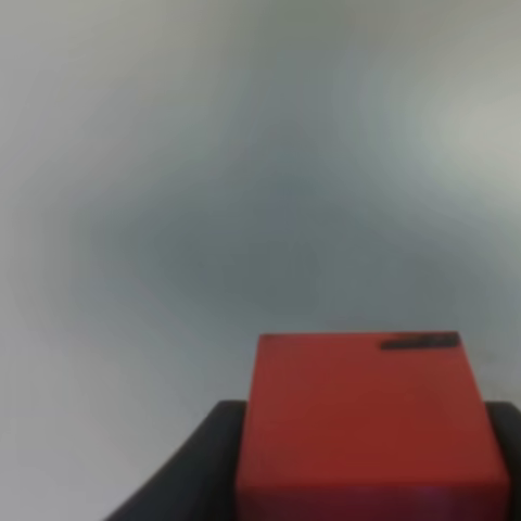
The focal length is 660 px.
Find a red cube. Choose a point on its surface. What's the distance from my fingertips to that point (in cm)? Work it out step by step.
Where the fingertips would meet: pixel (370, 425), depth: about 12.4 cm
Red cube: pixel (369, 428), depth: about 10.7 cm
Ahead = object depth - fingertip depth = 10.7 - 12.4 = -1.7 cm
Right of the fingertips: about -0.1 cm
Down from the fingertips: about -0.4 cm
Total distance = sqrt(ahead^2 + right^2 + down^2) = sqrt((-1.7)^2 + (-0.1)^2 + (-0.4)^2) = 1.7 cm
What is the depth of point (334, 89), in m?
0.196
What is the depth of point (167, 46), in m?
0.195
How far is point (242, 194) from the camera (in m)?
0.206
